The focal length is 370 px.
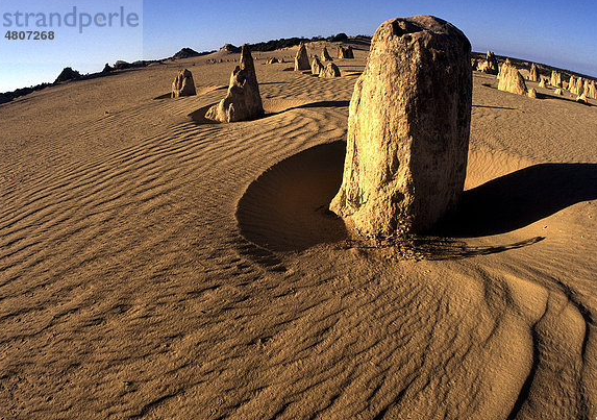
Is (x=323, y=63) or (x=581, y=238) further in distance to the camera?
(x=323, y=63)

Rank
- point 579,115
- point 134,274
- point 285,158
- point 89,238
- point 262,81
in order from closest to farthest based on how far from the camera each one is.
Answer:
1. point 134,274
2. point 89,238
3. point 285,158
4. point 579,115
5. point 262,81

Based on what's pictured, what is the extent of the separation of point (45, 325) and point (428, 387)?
2837mm

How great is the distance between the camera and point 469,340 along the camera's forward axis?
250 cm

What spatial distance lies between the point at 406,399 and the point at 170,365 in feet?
4.91

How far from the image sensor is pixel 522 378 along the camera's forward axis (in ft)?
7.22

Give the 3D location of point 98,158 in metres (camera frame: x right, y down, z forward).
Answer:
(-3.48, -0.89, 6.38)

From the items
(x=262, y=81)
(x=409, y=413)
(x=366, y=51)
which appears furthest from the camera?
(x=366, y=51)

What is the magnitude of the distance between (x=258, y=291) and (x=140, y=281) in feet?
3.53

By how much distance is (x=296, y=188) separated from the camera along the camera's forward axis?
5169 mm

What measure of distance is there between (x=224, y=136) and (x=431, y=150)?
4.15m

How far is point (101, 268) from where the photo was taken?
3.46 meters

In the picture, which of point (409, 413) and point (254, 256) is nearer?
point (409, 413)

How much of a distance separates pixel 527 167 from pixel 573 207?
143 cm

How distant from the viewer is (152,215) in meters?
4.28

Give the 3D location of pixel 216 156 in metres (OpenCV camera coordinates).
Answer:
(-1.30, -0.84, 5.81)

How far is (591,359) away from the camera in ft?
7.56

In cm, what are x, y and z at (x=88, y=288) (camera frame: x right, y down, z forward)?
(-184, 68, 321)

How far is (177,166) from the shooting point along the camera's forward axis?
558 centimetres

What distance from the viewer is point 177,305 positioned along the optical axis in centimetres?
290

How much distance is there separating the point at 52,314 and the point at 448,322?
3.08 m

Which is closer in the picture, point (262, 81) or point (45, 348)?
point (45, 348)

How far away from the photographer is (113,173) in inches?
220
